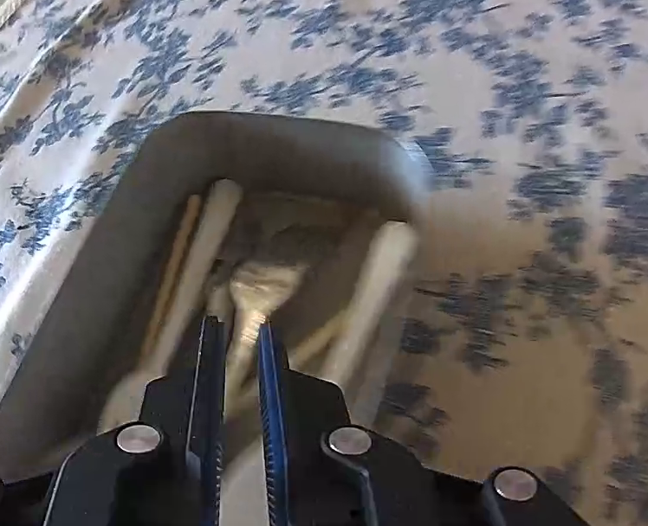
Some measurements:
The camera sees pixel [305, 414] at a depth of 0.095m.
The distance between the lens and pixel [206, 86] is 0.309m.
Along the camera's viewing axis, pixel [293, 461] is 0.083m out.
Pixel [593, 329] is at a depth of 0.204m.
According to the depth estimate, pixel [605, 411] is 0.186m from the camera.
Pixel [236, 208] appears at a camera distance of 0.254m.
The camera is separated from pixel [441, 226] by 0.239m.
